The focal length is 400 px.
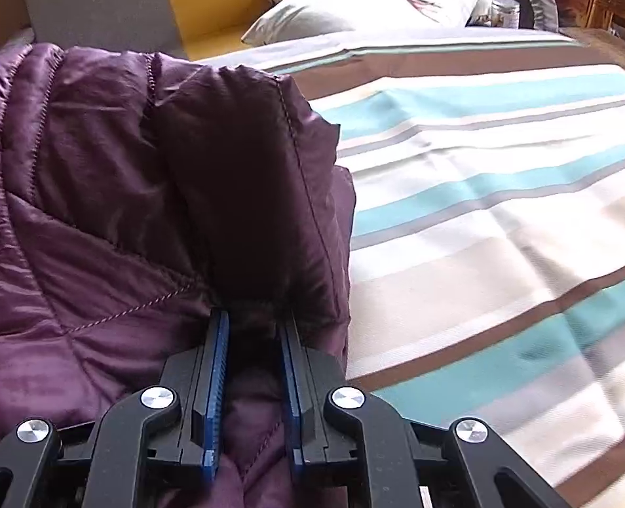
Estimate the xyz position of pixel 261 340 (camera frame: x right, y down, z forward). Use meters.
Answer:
(-0.015, 0.026, 0.119)

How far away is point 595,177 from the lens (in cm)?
24.4

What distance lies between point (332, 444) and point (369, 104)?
0.27 metres

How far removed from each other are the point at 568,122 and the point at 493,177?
0.427ft

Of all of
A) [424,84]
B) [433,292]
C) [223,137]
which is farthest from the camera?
[424,84]

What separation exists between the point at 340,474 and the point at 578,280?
0.19 meters

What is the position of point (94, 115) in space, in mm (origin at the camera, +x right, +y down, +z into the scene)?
(-72, -46, 114)

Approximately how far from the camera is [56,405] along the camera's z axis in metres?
0.08

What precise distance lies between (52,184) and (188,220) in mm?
48

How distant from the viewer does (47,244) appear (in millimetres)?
104

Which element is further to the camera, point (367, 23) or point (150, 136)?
point (367, 23)

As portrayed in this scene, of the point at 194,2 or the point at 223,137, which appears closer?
the point at 223,137

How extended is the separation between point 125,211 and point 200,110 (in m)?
0.04

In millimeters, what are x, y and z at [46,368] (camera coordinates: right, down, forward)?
(-71, 33, 89)

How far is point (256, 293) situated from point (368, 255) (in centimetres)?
10.4

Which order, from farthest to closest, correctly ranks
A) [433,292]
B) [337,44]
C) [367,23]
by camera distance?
[367,23], [337,44], [433,292]

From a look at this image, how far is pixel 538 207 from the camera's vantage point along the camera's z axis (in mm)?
225

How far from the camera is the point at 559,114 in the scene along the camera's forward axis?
0.29 metres

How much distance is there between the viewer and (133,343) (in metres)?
0.11

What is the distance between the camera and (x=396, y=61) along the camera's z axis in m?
0.33

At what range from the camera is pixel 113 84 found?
11.7 centimetres

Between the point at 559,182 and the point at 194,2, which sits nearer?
the point at 559,182

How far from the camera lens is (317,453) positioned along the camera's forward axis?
7.1 centimetres
